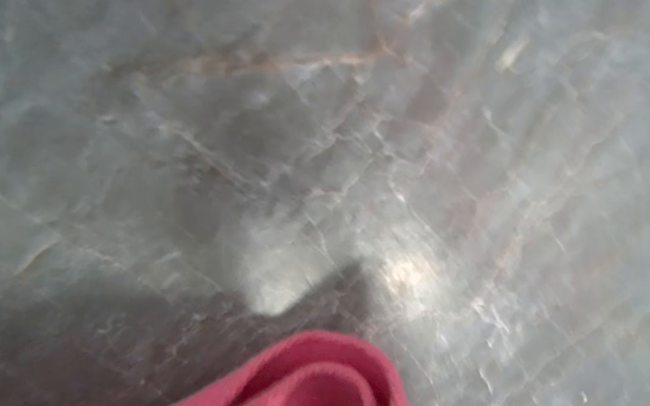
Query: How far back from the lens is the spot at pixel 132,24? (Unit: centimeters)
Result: Close to 8.2 centimeters.
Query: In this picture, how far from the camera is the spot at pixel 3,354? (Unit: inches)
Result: 3.8 inches.
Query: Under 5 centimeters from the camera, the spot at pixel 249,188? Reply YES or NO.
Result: NO
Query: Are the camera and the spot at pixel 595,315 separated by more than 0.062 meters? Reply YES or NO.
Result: YES
